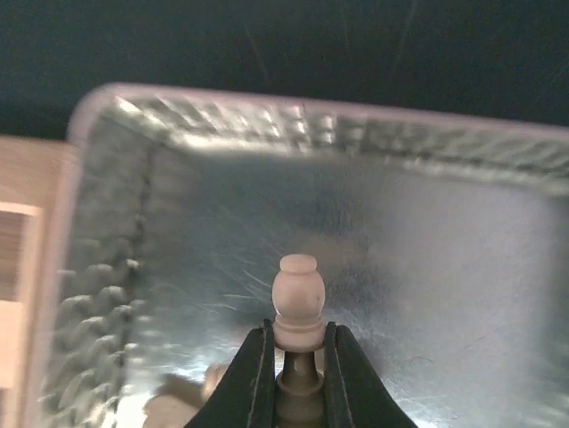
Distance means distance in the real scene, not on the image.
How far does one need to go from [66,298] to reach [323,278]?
8.2 centimetres

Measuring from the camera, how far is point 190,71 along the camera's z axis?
0.150 meters

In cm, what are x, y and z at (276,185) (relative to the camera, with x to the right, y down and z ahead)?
(-0.3, -1.0, 14.2)

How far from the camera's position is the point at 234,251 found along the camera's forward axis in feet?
0.469

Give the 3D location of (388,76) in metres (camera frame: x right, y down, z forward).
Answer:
(0.039, -0.051, 0.142)

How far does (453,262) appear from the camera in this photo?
0.134m

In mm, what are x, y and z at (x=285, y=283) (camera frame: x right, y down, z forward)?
(0, 16, 89)

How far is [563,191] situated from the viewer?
0.428 feet

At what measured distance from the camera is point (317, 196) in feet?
0.460

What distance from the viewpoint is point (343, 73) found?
0.144 metres

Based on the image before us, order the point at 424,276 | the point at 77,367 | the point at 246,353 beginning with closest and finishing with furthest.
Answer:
the point at 246,353 → the point at 77,367 → the point at 424,276

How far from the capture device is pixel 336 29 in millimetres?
145

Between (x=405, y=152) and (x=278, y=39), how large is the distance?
0.065 metres

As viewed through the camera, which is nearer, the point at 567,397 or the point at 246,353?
the point at 246,353

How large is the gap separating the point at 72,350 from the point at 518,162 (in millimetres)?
149

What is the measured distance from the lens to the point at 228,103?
10.3 cm

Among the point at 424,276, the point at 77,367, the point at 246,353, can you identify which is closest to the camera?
the point at 246,353

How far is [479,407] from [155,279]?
125 mm

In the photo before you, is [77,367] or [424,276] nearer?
[77,367]

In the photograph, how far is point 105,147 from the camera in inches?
4.39

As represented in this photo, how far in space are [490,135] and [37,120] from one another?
0.166 meters

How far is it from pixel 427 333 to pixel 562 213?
2.44 inches

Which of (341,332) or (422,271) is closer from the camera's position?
(341,332)
